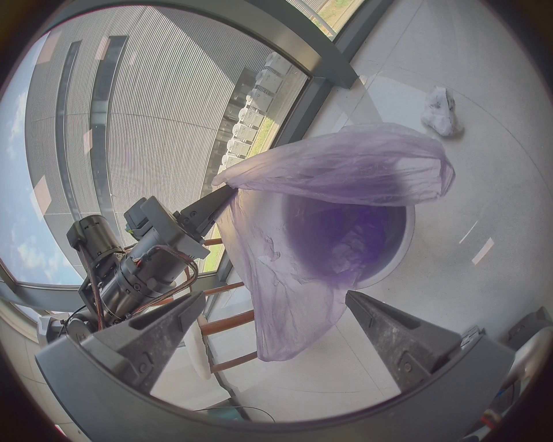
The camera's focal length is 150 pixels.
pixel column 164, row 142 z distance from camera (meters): 0.41
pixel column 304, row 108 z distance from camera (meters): 0.46
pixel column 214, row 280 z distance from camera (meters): 1.10
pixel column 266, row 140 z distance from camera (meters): 0.58
